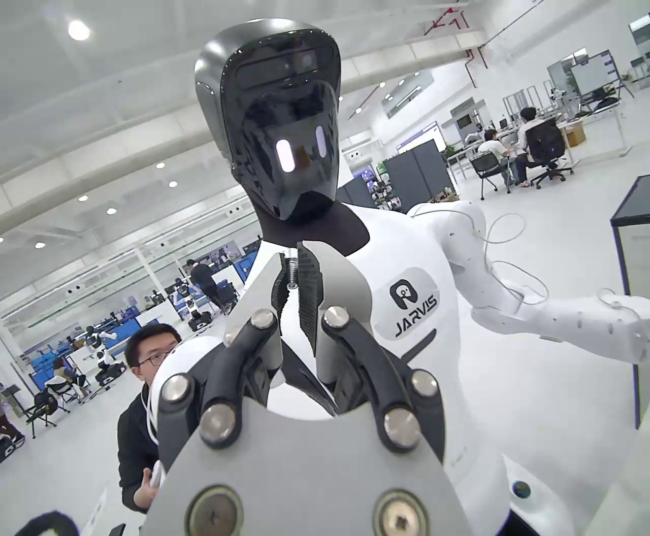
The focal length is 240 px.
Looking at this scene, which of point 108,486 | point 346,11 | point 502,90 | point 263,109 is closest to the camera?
point 263,109

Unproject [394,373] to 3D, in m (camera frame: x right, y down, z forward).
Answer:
(0.025, 0.033, 0.069)

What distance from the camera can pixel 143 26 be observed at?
106.92 inches

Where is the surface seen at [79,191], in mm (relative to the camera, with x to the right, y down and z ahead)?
(-3882, -1168, 4040)

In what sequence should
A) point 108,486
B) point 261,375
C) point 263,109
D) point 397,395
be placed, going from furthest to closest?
point 108,486 → point 263,109 → point 261,375 → point 397,395

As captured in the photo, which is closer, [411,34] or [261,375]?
[261,375]

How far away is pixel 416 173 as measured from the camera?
4.222 m

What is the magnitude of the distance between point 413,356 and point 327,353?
0.843ft

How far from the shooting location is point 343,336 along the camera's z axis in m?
0.081

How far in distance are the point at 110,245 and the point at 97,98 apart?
3.809 m

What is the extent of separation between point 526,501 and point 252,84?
108.1cm

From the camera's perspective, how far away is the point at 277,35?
0.716 feet

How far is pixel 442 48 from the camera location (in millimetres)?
5477

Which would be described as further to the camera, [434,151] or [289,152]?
[434,151]

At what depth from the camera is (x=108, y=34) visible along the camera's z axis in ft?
8.527

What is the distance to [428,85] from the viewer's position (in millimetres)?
6186

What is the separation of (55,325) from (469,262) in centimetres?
812.2

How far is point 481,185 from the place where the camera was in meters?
4.881

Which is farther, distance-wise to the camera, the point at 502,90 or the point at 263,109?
the point at 502,90

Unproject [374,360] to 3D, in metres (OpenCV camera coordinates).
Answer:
(0.020, 0.031, 0.073)

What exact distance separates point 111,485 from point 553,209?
6030mm

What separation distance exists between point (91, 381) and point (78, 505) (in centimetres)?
354.2

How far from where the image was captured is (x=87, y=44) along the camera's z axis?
8.458ft
